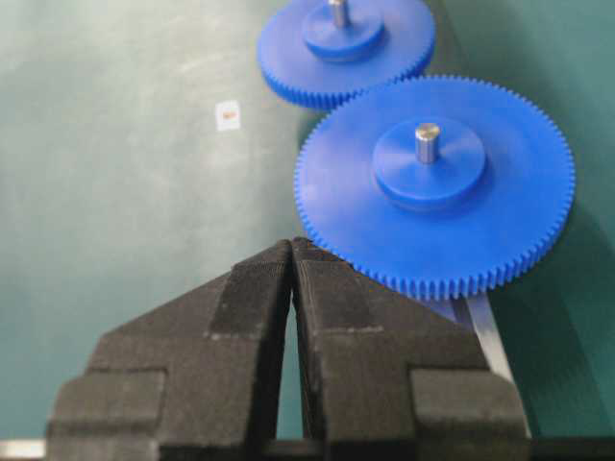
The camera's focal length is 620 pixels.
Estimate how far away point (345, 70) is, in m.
0.396
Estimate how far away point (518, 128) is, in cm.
34.5
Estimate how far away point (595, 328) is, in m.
0.324
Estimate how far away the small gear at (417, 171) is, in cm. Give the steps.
Physical size ≈ 14.7 cm
Opposite edges: (323, 121), (552, 244)
Size in the image = √((552 - 323)² + (244 - 121)²) = 260 px
Depth = focal length × physical size / size in the image = 620 × 14.7 / 260 = 35.1 cm
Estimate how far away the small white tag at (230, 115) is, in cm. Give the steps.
Physical size ≈ 1.8 cm
Opposite edges: (216, 116), (239, 115)
Size in the image = √((239 - 216)² + (116 - 115)²) = 23 px
Depth = focal length × physical size / size in the image = 620 × 1.8 / 23 = 48.5 cm
